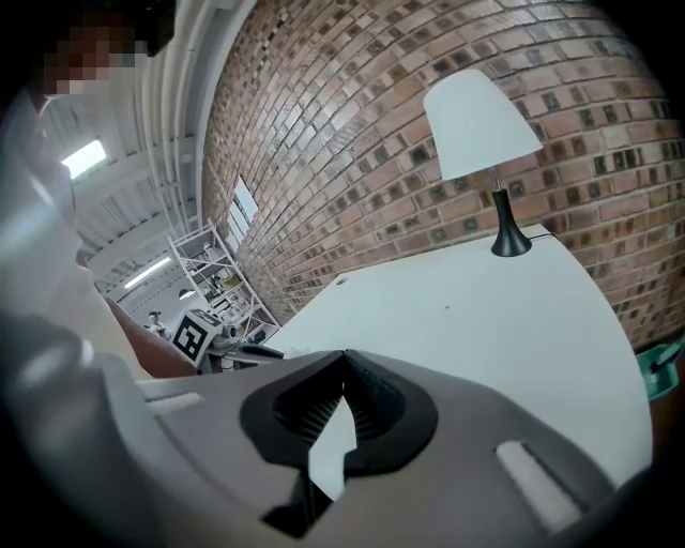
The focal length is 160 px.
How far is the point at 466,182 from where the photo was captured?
1.124 feet

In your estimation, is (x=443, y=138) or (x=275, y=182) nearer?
(x=443, y=138)

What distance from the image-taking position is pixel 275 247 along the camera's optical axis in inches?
43.61

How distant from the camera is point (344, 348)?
319 mm

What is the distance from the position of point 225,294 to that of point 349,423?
2320 mm

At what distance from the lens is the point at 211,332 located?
18.5 cm

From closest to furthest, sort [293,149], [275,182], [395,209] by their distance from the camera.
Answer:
[395,209] < [293,149] < [275,182]

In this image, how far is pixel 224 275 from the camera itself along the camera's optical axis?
2.06m

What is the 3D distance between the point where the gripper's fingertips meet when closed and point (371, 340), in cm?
21.5

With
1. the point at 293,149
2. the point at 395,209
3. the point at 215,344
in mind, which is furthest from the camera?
the point at 293,149

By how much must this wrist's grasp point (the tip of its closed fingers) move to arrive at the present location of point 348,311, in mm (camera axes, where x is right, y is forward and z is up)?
(19, 339, -57)

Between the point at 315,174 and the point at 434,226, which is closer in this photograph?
the point at 434,226

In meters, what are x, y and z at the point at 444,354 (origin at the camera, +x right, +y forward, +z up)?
(0.139, 0.190, -0.114)

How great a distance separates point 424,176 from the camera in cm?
39.9

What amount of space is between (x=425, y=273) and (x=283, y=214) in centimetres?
79.6

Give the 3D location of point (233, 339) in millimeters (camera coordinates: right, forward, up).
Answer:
(-194, 241, -118)

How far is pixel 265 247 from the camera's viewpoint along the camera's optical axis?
120.7 cm

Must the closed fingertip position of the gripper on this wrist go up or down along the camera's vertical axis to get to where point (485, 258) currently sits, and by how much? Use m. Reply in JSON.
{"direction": "up", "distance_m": 0.086}

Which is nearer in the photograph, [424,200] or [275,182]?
[424,200]

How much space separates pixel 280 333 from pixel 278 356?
1.056 ft

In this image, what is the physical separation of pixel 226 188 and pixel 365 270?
1.40 m

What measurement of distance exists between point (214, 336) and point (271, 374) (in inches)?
8.48

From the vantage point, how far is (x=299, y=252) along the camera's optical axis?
966mm

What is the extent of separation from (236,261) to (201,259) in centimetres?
61.1

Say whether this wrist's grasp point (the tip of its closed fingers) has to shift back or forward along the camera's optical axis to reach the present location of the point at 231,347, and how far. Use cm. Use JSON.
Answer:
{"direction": "forward", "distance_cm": 11.5}

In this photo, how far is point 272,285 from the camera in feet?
5.10

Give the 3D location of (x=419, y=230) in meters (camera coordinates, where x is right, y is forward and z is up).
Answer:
(0.246, 0.497, 0.139)
